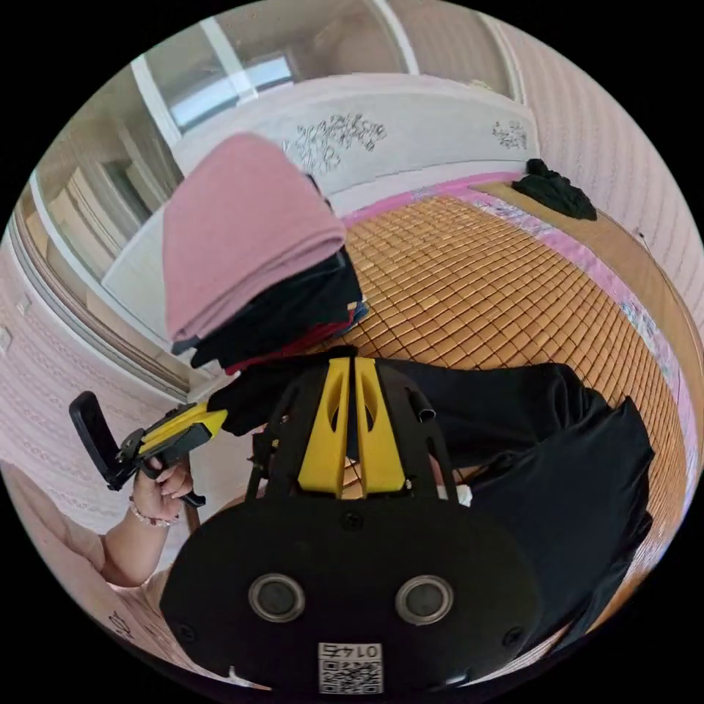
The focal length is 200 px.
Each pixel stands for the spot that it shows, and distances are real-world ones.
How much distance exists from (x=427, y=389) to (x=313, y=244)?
0.758 feet

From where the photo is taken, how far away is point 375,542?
0.039m

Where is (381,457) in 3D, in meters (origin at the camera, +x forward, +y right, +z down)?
(0.066, 0.010, 0.034)

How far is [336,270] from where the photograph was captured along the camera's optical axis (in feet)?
0.840

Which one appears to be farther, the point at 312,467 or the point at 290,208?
the point at 290,208

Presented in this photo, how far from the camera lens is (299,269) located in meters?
0.219

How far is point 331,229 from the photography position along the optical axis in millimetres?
192

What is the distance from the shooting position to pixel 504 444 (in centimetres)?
20.3

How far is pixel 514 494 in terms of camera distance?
17.2 cm

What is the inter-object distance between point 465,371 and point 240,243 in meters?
0.344

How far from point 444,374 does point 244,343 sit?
30.3cm

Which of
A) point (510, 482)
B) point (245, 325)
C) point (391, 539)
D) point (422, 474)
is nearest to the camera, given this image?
point (391, 539)

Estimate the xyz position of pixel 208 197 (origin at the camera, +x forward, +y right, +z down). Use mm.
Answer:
(193, -204, -229)

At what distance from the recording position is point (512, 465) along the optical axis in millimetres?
191

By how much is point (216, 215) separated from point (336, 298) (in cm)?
20.5

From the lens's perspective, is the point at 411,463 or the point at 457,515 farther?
the point at 411,463

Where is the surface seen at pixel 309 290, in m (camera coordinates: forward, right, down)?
(0.259, -0.056, -0.092)

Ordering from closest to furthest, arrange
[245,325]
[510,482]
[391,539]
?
[391,539] → [510,482] → [245,325]

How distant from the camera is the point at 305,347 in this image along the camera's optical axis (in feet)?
1.129

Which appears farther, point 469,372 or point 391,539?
point 469,372

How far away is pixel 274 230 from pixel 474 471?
37.1 centimetres

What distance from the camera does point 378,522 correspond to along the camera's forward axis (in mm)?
43

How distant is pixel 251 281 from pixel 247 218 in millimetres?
88
